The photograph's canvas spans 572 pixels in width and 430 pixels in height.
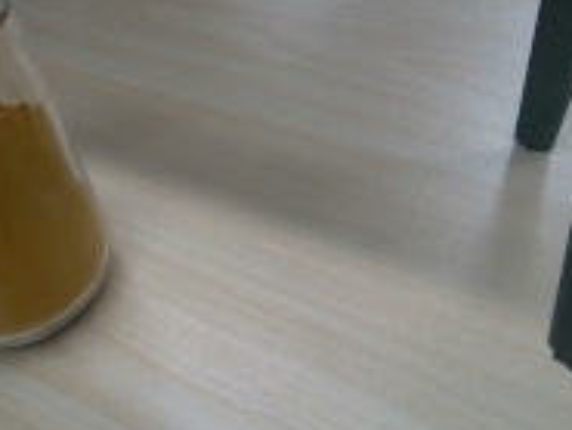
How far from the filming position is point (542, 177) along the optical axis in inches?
8.42

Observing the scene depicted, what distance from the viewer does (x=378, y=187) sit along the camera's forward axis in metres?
0.214

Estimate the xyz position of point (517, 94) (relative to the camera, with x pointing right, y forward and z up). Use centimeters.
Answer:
(7.9, 24.6, 4.2)

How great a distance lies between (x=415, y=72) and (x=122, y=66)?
118 mm

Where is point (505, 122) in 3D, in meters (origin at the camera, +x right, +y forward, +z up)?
(0.071, 0.235, 0.031)

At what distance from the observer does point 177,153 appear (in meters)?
0.231

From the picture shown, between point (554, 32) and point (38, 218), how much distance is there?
0.474 feet

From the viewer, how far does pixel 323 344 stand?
173 mm

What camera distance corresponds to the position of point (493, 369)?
16.7cm

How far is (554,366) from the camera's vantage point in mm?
168

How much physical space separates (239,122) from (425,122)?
6.4 cm

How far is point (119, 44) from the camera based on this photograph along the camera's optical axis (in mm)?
291

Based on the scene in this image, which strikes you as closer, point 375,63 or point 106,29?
point 375,63

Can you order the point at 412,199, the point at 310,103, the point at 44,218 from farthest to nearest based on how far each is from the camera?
1. the point at 310,103
2. the point at 412,199
3. the point at 44,218

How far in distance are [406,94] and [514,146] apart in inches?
1.71

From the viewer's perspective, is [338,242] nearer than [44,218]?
No

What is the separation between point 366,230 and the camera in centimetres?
20.1

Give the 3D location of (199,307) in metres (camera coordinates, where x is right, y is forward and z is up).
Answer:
(-0.024, 0.182, -0.025)

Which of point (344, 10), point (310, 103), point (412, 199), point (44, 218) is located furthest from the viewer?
point (344, 10)

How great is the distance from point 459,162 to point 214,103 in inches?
3.53

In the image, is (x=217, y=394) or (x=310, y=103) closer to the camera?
(x=217, y=394)

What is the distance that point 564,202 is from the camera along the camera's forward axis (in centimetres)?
20.6
